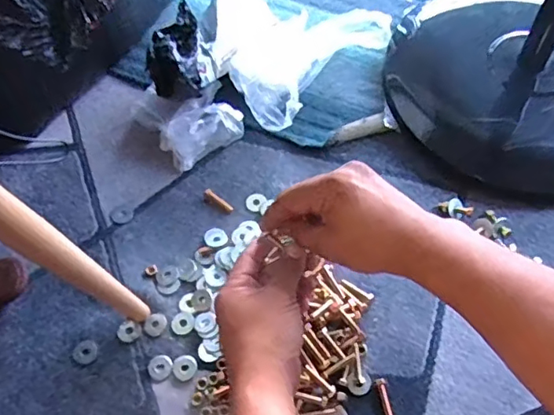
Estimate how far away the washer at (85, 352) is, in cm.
58.7
